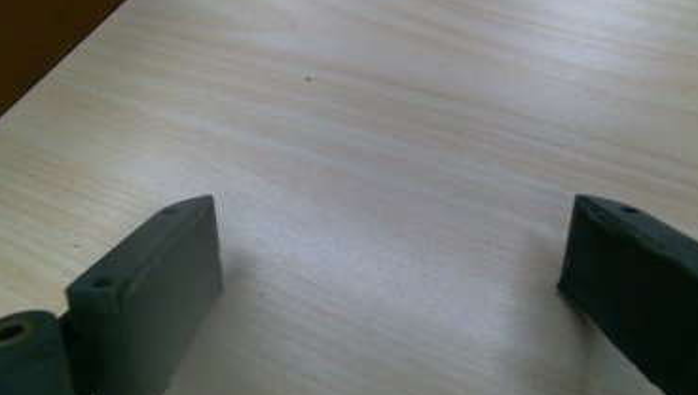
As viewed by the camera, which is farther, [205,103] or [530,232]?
[205,103]

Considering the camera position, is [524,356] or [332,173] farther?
[332,173]

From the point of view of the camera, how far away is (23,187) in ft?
0.377

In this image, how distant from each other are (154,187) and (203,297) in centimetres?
4.7

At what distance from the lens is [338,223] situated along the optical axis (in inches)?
4.27

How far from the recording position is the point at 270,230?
108 mm

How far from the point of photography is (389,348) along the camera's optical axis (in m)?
0.094

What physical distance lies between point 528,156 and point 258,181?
3.01 inches

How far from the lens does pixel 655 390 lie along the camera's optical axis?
0.089 meters

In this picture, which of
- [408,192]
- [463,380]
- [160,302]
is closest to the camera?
[160,302]

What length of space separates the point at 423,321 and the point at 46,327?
72 millimetres

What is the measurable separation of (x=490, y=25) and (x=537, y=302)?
0.315ft

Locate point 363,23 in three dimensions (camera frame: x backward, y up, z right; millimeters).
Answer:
(-143, 61, 5)

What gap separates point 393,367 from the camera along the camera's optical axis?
0.301ft

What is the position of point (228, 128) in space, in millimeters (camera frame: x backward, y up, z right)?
(-123, 21, -36)

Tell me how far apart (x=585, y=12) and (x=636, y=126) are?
1.99 inches

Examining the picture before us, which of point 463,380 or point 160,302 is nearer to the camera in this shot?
point 160,302

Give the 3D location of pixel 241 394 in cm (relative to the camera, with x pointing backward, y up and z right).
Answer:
(-9.0, -4.3, -2.3)

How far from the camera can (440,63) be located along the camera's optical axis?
134 millimetres

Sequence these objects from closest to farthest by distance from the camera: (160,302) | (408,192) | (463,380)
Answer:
(160,302) < (463,380) < (408,192)

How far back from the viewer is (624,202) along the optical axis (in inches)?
4.31

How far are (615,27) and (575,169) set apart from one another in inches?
2.56

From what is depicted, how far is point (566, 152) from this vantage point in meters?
0.117
